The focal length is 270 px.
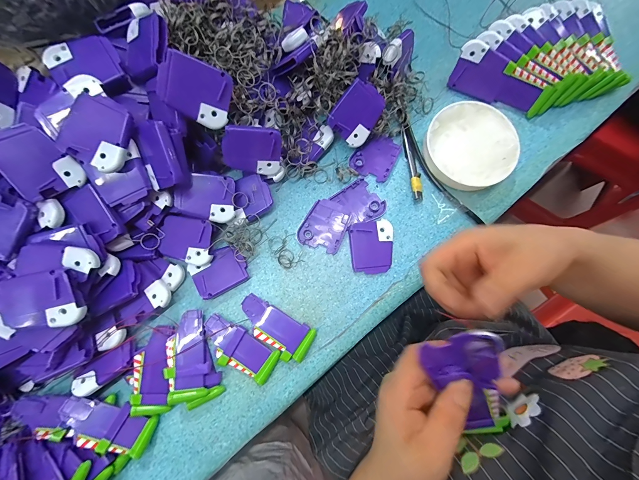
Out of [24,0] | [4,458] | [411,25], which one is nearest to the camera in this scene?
[24,0]

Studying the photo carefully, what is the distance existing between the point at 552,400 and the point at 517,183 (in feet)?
0.793

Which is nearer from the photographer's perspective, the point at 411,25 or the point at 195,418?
the point at 195,418

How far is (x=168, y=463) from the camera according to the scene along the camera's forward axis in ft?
0.947

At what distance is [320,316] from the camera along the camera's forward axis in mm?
314

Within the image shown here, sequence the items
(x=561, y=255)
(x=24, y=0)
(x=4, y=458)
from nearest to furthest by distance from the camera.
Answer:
1. (x=561, y=255)
2. (x=24, y=0)
3. (x=4, y=458)

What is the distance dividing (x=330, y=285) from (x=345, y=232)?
0.217 feet

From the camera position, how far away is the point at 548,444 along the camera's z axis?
0.188 meters

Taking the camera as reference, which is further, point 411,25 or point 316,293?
point 411,25

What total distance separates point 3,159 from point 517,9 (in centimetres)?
61.8

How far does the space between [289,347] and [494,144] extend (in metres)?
0.336

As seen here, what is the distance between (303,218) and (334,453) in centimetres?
29.8

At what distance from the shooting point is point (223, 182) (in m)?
0.305

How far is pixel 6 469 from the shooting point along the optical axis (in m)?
0.252

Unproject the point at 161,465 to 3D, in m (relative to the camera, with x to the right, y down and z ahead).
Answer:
(-0.168, 0.240, 0.289)

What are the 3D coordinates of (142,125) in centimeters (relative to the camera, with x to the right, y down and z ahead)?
(-16.7, -10.7, 25.6)

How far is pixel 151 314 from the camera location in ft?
0.957

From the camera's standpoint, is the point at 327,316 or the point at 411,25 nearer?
the point at 327,316

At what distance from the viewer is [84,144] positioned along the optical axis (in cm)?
24.2

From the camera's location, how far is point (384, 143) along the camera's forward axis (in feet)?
1.149

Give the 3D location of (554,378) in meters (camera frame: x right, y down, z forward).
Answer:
(0.202, 0.119, 0.233)

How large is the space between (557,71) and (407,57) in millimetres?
184

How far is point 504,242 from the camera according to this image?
210mm
